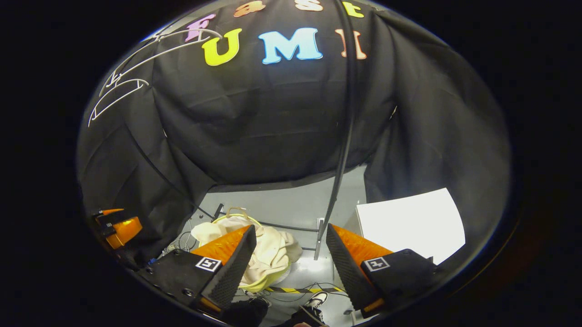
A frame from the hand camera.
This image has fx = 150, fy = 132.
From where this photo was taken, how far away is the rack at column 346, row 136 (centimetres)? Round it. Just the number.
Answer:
24
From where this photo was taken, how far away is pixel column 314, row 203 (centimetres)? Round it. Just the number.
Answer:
110
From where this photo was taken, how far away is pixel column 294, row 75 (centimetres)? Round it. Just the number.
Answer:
67
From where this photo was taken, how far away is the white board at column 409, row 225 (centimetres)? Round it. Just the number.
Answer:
33
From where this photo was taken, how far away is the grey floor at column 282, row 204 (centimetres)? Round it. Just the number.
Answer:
112
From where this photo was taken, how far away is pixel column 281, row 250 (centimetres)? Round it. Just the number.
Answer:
42
